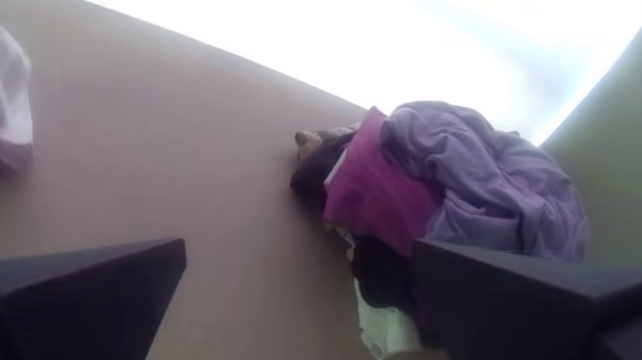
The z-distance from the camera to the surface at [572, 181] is 27.0 in.
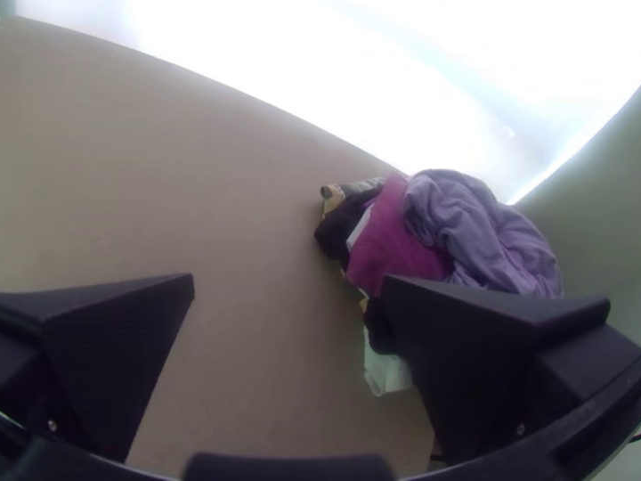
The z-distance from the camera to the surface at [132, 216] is 12.4 in.
